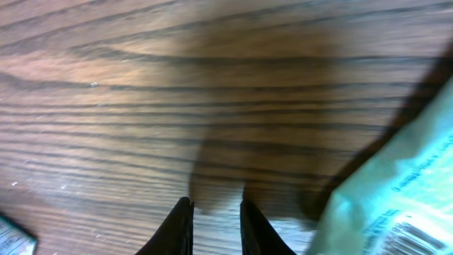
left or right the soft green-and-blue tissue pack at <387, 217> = Right
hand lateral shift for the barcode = 2.5 inches to the right
